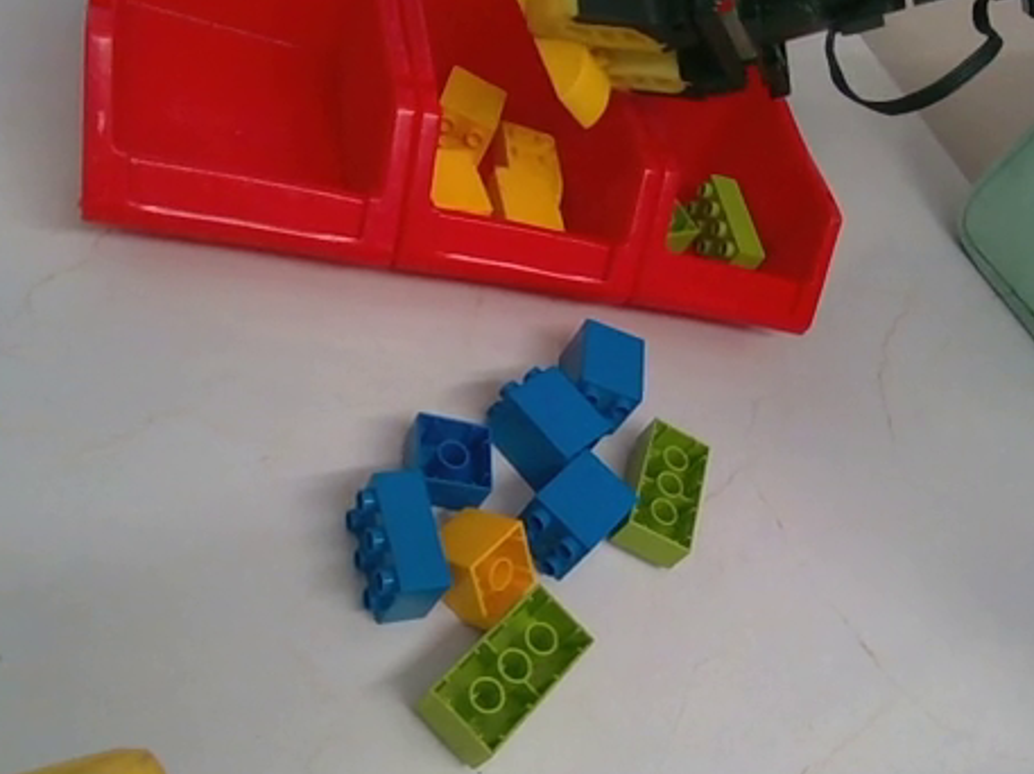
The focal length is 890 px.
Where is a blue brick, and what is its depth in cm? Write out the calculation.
Pixel: (390, 519)
Endpoints: (383, 475), (412, 619)
Span in pixels = sqrt((412 - 383)**2 + (619 - 475)**2) = 147 px
Actual span ~ 5.4 cm
Depth = focal length * actual span / span in pixels = 890 * 5.4 / 147 = 32.7 cm
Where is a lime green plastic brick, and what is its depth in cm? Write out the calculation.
Pixel: (476, 707)
Endpoints: (443, 739), (568, 614)
Span in pixels = sqrt((568 - 443)**2 + (739 - 614)**2) = 177 px
Actual span ~ 6.6 cm
Depth = focal length * actual span / span in pixels = 890 * 6.6 / 177 = 33.2 cm
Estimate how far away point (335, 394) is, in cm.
37.3
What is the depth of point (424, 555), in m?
0.319
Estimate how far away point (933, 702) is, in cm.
44.4
